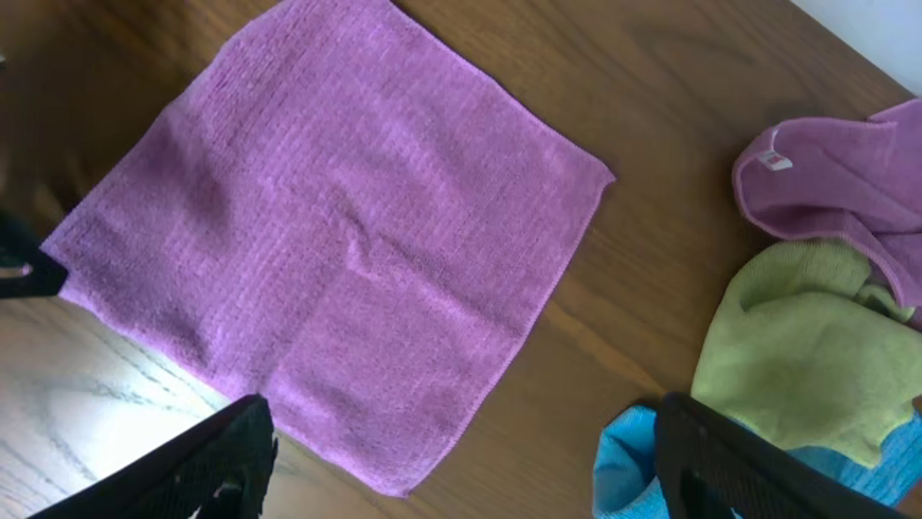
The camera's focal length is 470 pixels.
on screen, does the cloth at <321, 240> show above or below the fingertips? Above.
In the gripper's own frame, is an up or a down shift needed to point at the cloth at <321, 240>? Down.
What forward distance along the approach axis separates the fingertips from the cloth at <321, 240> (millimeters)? 240 mm.
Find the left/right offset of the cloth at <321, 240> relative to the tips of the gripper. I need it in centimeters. Left 9.9 cm.
